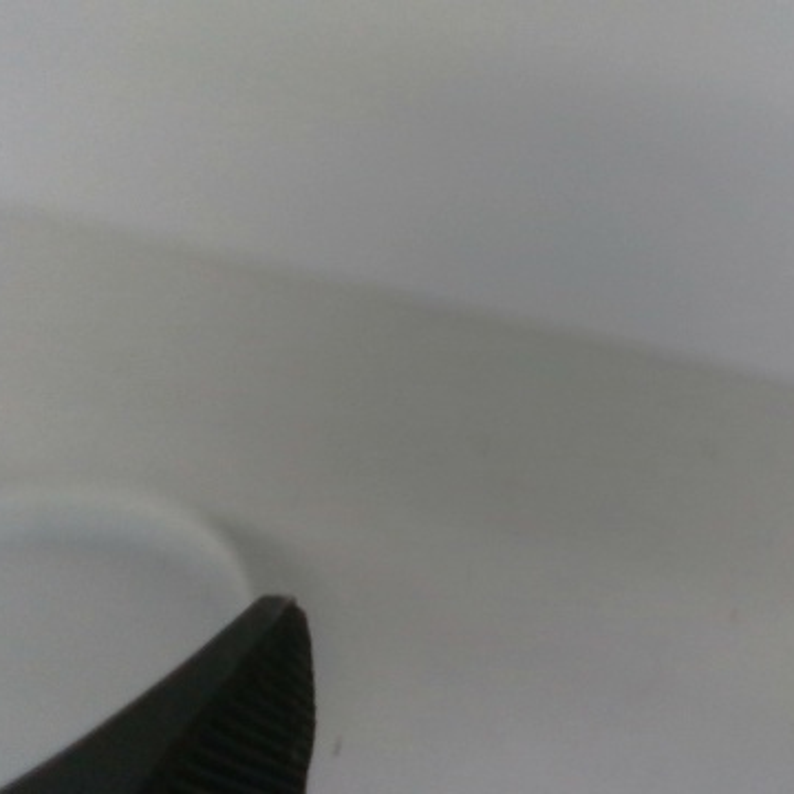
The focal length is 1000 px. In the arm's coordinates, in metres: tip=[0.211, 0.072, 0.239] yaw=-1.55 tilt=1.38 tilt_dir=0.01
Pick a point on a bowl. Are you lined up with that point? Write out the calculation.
Bowl: at (14, 583)
Spot straight below the gripper: below the picture
Gap right in the picture: about -0.215 m
Gap up in the picture: about 0.247 m
Picture right, in the arm's axes = (cos(yaw), sin(yaw)) = (cos(-1.55), sin(-1.55)) = (0.021, -1.000)
Picture up, in the arm's axes = (-sin(yaw), cos(yaw)) = (1.000, 0.021)
Move = gap right * picture right + gap up * picture up = -0.215 * (0.021, -1.000) + 0.247 * (1.000, 0.021) = (0.242, 0.220) m
New position = tip + move = (0.211, 0.072) + (0.242, 0.220) = (0.453, 0.292) m
Distance to move = sqrt(0.242^2 + 0.220^2) = 0.327 m
Lined up (within 0.02 m)? 0.327 >= 0.02, so no
